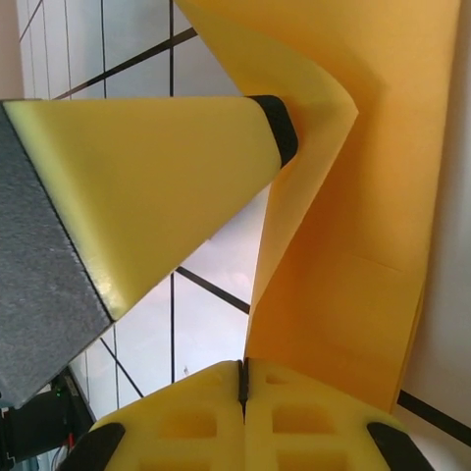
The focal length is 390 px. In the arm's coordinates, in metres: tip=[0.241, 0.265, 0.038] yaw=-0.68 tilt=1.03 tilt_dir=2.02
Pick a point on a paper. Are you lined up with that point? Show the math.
Paper: at (364, 226)
Spot straight below the gripper: (311, 361)
Gap right in the image ≈ 0.016 m
Gap up in the image ≈ 0.037 m
Image right, in the arm's axes = (cos(yaw), sin(yaw)) = (cos(-0.68), sin(-0.68)) = (0.778, -0.629)
Image up, in the arm's axes = (-sin(yaw), cos(yaw)) = (0.629, 0.778)
Move = gap right × image right + gap up × image up = 0.016 × (0.778, -0.629) + 0.037 × (0.629, 0.778) = (0.036, 0.019) m
Goal = tip + move = (0.241, 0.265) + (0.036, 0.019) = (0.277, 0.284) m
Distance to move = √(0.036² + 0.019²) = 0.041 m
Lined up (within 0.02 m)? 0.041 ≥ 0.02, so no
